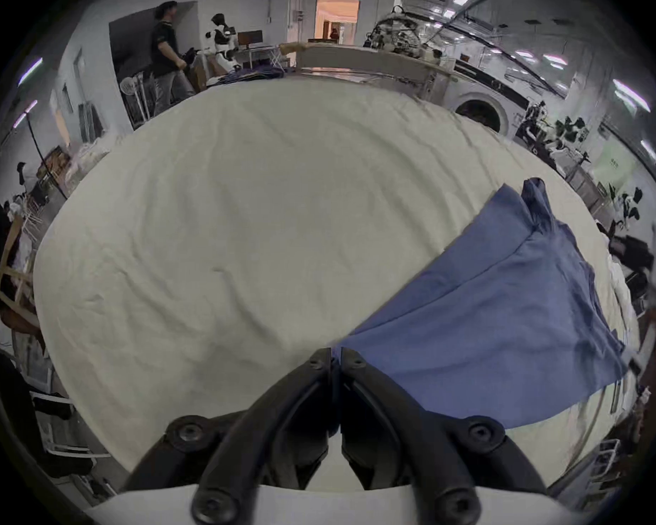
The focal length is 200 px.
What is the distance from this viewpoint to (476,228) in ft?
0.696

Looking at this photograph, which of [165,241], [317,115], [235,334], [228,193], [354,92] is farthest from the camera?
[354,92]

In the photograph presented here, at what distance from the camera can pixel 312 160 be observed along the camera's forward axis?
0.239 metres

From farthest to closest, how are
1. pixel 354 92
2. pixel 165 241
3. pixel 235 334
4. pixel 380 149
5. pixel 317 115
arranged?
pixel 354 92 → pixel 317 115 → pixel 380 149 → pixel 165 241 → pixel 235 334

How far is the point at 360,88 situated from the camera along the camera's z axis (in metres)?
0.507

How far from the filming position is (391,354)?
13.6 cm

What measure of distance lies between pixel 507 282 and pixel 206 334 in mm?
312

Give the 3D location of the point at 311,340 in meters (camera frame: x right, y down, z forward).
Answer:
(-0.012, 0.058, 0.143)

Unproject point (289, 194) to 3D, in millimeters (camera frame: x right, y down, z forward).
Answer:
(-41, -73, 207)

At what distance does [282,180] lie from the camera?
217 mm

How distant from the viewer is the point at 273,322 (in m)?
0.146

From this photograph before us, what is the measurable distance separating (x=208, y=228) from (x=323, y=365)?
171 millimetres

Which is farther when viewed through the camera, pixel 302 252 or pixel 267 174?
pixel 267 174

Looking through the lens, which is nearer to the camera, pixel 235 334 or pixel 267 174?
pixel 235 334

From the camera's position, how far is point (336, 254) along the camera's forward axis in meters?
0.178

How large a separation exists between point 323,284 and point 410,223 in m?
0.116

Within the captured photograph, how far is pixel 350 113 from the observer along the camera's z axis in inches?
13.50

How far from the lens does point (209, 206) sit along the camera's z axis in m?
0.192

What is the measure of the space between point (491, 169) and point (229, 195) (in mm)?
484

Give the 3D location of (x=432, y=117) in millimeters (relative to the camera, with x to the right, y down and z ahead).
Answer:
(294, -409, 423)

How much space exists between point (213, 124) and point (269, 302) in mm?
382

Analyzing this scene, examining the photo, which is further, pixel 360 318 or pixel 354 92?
pixel 354 92

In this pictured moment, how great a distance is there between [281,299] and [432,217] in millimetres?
186
